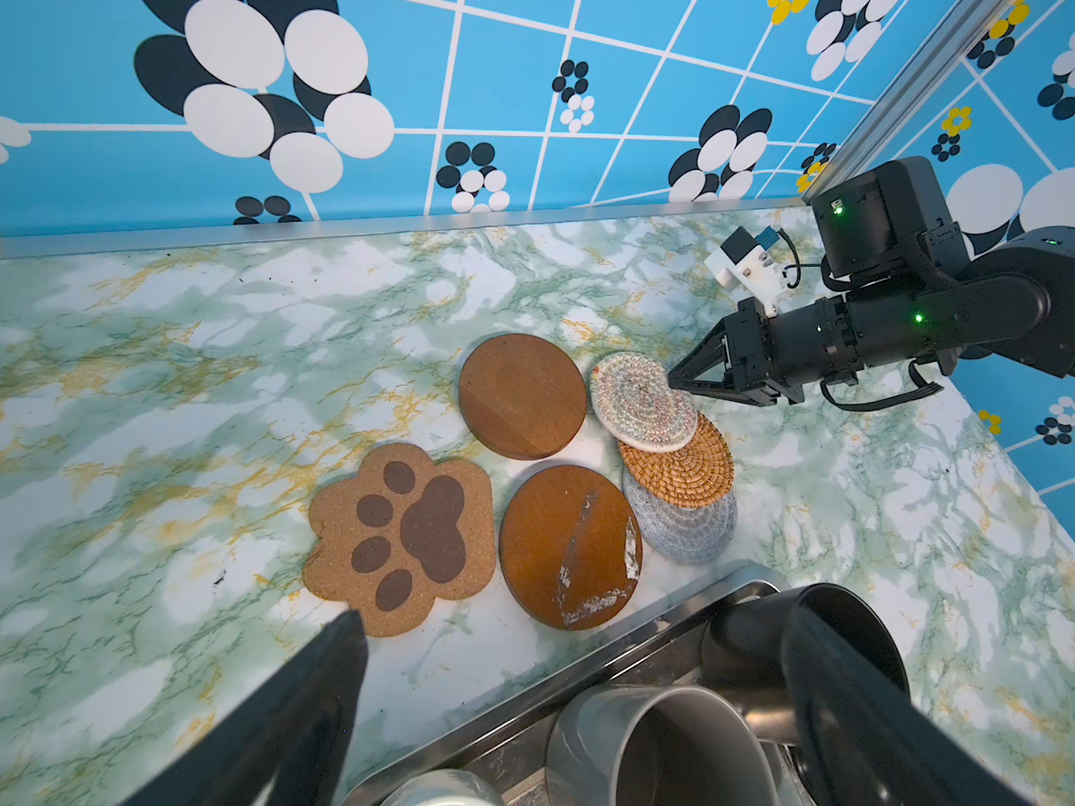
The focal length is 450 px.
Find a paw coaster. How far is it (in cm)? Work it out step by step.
Position in the image: (403, 522)
Endpoints: (360, 467), (434, 597)
Apparent size = √((434 − 360)² + (597 − 467)²) = 150 px
True size ≈ 9.8 cm
Distance from the camera = focal length × true size ÷ apparent size = 450 × 9.8 ÷ 150 = 29.4 cm
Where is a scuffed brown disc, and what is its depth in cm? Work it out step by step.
Position in the image: (568, 532)
Endpoints: (500, 548), (641, 548)
Apparent size = 641 − 500 = 141 px
True size ≈ 10.9 cm
Distance from the camera = focal length × true size ÷ apparent size = 450 × 10.9 ÷ 141 = 34.8 cm
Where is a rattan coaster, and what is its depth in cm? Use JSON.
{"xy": [685, 477], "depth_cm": 38.3}
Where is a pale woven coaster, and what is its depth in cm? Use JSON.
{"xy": [689, 535], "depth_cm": 37.4}
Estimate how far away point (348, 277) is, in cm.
39.8
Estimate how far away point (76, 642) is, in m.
0.241
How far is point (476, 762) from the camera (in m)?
0.264
